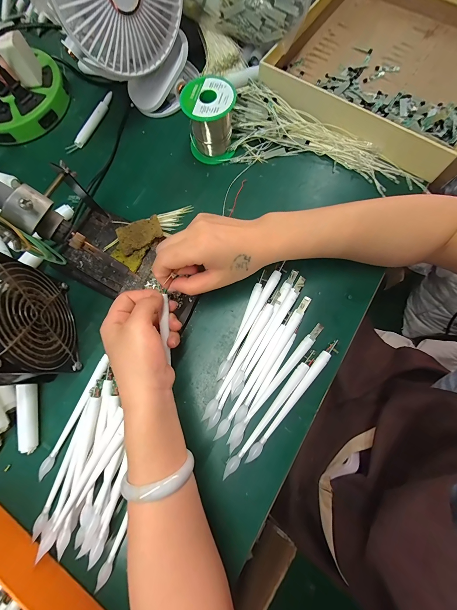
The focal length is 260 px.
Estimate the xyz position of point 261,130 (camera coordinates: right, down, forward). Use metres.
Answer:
(0.048, -0.250, 0.368)

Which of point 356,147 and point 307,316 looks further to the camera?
point 356,147

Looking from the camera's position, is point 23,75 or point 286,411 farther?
point 23,75

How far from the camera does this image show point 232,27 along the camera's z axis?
1.234ft

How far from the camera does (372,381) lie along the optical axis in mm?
418

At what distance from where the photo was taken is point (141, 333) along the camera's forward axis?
0.220m

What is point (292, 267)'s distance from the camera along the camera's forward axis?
0.317 metres

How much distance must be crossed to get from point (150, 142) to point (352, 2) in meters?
0.452

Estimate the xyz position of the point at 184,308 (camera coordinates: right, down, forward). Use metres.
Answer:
(-0.053, 0.004, 0.311)

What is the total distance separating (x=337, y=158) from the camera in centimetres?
35.9

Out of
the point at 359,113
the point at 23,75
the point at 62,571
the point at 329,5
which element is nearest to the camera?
the point at 62,571

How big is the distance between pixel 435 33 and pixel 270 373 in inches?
23.88

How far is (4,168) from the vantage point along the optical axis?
0.398m

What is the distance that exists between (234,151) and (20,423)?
441 mm

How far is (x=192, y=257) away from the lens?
9.28 inches

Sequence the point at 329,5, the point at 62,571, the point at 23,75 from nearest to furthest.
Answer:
1. the point at 62,571
2. the point at 23,75
3. the point at 329,5

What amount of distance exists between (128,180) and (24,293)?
0.714 feet

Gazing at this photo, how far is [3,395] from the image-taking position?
0.962 ft

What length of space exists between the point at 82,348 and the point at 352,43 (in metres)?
0.636

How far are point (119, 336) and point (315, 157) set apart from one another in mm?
355

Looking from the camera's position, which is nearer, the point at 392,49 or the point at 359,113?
the point at 359,113

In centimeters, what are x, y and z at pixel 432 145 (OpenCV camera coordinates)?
(24.6, -19.3, 31.0)

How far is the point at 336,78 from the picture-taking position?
0.397 meters
